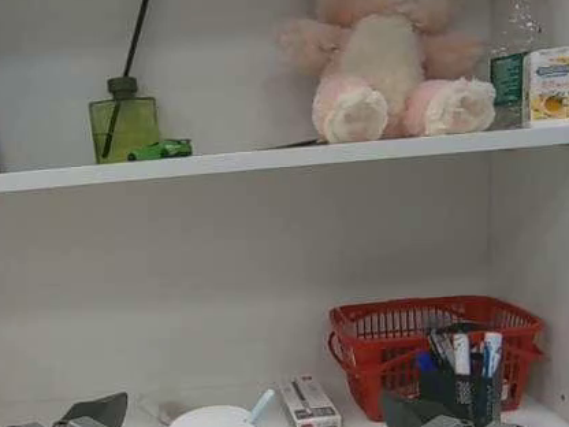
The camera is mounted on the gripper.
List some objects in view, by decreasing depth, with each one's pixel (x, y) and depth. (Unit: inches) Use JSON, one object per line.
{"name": "green glass diffuser bottle", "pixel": [127, 122], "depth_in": 28.5}
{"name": "red plastic basket", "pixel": [376, 346], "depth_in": 25.3}
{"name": "green toy car", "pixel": [166, 148], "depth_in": 23.0}

